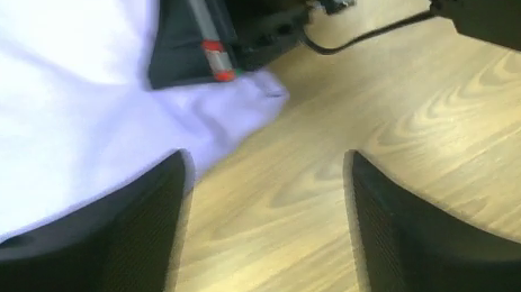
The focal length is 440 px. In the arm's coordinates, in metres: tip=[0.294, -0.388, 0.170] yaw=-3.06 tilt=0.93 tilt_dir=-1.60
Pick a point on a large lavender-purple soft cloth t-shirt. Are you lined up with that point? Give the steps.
Large lavender-purple soft cloth t-shirt: at (42, 117)
Going straight down, the gripper lands at: (242, 143)
Offset right in the image ≈ -0.131 m
Offset up in the image ≈ 0.018 m
Image right, in the arm's axes = (cos(yaw), sin(yaw)) = (cos(-3.06), sin(-3.06)) = (-0.997, -0.082)
Image up, in the arm's axes = (-sin(yaw), cos(yaw)) = (0.082, -0.997)
Move = offset right × image right + offset up × image up = -0.131 × (-0.997, -0.082) + 0.018 × (0.082, -0.997) = (0.132, -0.007) m
Target = tip + move = (0.294, -0.388) + (0.132, -0.007) = (0.426, -0.395) m
Length of the move = √(0.132² + (-0.007)²) = 0.132 m
Lined up (within 0.02 m)? 0.132 ≥ 0.02, so no
